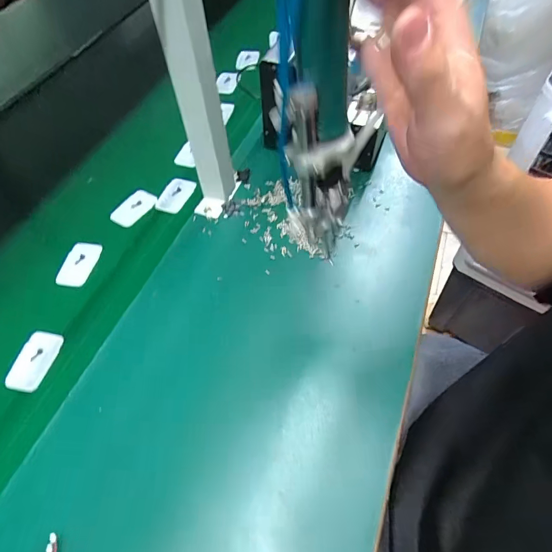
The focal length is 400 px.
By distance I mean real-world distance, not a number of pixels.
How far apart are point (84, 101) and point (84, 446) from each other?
0.883m

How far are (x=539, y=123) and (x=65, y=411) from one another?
768mm

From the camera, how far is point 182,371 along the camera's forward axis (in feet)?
1.602

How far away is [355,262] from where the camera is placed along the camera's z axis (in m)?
0.529

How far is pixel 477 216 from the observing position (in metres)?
0.285

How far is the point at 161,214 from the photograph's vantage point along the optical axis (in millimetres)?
611

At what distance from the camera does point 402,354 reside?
52.2 centimetres

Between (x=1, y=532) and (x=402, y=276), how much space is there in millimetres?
502

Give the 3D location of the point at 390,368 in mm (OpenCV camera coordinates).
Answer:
(151, 122, 522)

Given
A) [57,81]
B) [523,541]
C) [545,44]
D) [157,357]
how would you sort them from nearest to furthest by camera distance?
1. [523,541]
2. [157,357]
3. [57,81]
4. [545,44]

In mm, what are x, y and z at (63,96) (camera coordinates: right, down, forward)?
(-518, -439, 966)

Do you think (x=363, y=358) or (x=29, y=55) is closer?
(x=363, y=358)

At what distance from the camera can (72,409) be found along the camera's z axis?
0.422 metres

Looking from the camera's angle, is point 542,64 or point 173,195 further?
point 542,64

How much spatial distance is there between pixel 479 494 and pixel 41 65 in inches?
42.14

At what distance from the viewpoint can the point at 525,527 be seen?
248mm

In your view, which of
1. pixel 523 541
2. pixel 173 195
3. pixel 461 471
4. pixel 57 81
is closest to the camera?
pixel 523 541

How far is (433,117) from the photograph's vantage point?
0.208 m

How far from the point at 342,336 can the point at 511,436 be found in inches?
10.20

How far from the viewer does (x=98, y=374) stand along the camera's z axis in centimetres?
44.8

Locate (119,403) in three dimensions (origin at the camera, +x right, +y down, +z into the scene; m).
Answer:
(-0.177, 0.144, 0.447)

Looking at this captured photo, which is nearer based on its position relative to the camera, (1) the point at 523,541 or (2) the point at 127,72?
(1) the point at 523,541

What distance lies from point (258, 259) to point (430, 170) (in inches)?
12.42
